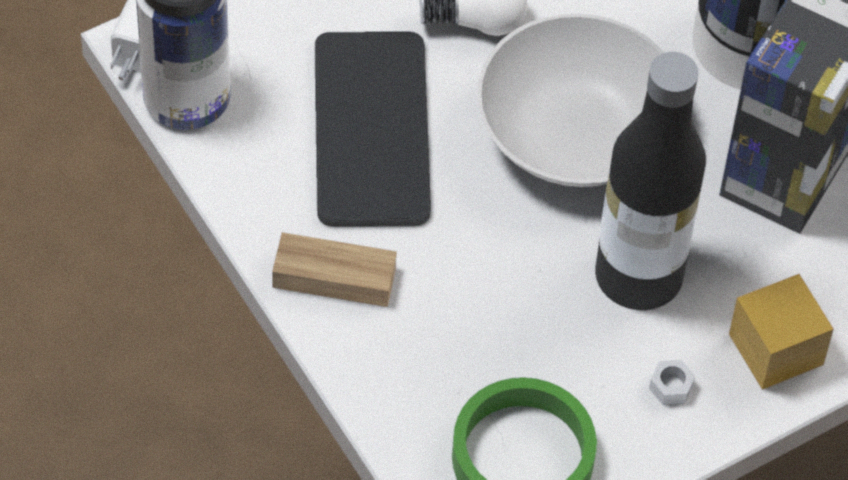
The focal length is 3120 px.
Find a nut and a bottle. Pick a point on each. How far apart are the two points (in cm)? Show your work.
Nut: at (673, 371), depth ≈ 204.5 cm
Bottle: at (653, 192), depth ≈ 195.9 cm
Gap in the image plane ≈ 11.8 cm
Depth gap = 204.5 - 195.9 = 8.6 cm
Total distance = √(gap in the image plane² + depth gap²) = √(11.8² + 8.6²) = 14.6 cm
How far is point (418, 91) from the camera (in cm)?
215.7
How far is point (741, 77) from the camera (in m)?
2.165
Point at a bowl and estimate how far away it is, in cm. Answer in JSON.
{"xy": [565, 94], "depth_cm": 216.5}
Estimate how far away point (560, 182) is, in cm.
208.6
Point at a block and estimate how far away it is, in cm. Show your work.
Location: (334, 269)
Edge pixels: (275, 259), (393, 279)
Apparent span = √((393 - 275)² + (279 - 259)²) = 120 px
Actual span ≈ 8.0 cm
Depth = focal length · actual span / apparent span = 3120 · 8.0 / 120 = 208.0 cm
